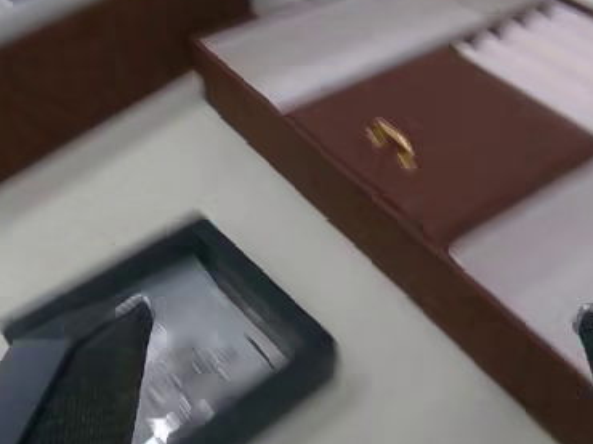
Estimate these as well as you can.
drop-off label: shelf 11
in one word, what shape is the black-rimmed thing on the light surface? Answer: rectangular
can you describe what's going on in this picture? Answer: a brown box with pale sections and a brown panel sits on a light surface, near a black-rimmed item with a shiny grey middle. another dark brown object is in the top left corner. the gripper's dark fingers show at the edges and the picture is a bit blurry.
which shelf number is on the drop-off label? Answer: shelf 11
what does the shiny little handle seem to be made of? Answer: gold-coloured metal
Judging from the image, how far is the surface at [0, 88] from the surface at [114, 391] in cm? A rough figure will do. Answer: 18
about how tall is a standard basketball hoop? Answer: a standard basketball hoop is 10 feet high, or about 3.05 metres.
